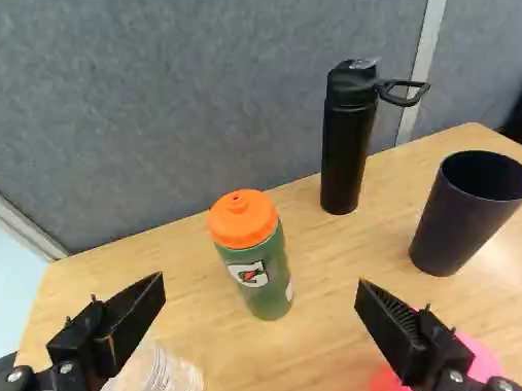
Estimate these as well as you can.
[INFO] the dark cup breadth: 3.7 in
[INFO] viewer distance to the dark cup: 10.5 in
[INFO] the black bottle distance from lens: 14.2 in
